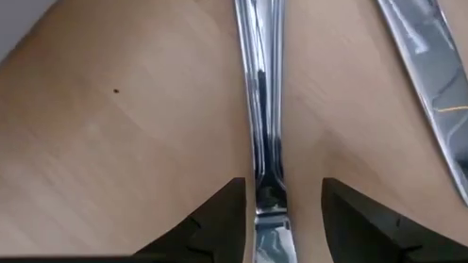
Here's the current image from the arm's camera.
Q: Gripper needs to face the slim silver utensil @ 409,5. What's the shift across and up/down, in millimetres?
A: Right by 46 mm / up by 64 mm.
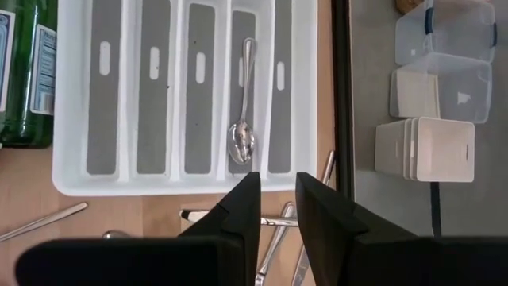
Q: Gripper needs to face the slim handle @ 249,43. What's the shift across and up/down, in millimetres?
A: Left by 15 mm / up by 59 mm.
